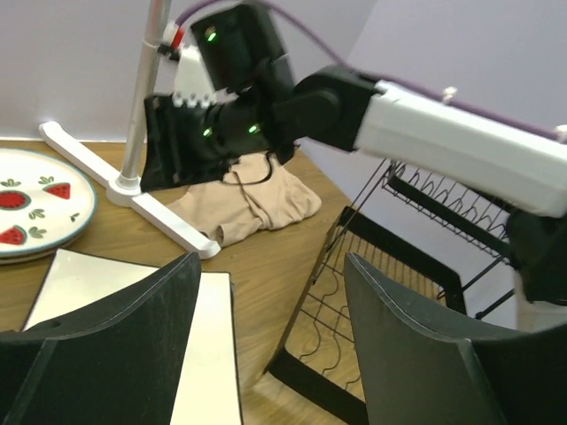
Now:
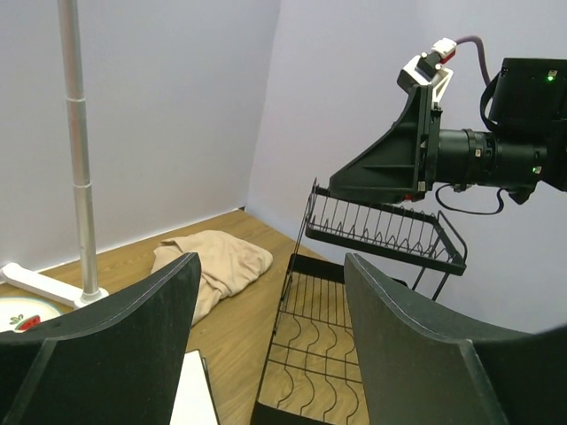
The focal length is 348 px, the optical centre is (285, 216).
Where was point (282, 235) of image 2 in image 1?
[333, 185]
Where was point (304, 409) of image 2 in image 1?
[325, 372]
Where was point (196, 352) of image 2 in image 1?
[225, 275]
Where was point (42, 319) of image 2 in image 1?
[72, 188]
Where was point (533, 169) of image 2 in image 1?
moved
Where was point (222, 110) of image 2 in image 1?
[316, 24]
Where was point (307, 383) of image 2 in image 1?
[333, 346]
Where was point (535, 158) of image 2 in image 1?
moved
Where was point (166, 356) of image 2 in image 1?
on the gripper
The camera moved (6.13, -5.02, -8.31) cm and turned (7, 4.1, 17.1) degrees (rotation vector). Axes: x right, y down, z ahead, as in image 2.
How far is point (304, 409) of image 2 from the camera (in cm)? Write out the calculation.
Same point in image 1: (325, 372)
Lens distortion: small
With the camera's turn undone = (325, 372) rotated by (-7, -4.1, -17.1) degrees = (355, 407)
Parallax in x = 355 - 304 = 51 px
Pixels from centre = 355 - 285 = 70 px
Depth = (focal length × move right - pixels from centre × move ahead) / parallax = (348 × 6.13 - 70 × (-8.31)) / 51 = (2133.24 - (-581.7)) / 51 = 2714.94 / 51 = 53.2 cm
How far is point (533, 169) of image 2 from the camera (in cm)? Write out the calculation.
Same point in image 1: it moved, so can't triangulate
Depth ≈ 32.8 cm
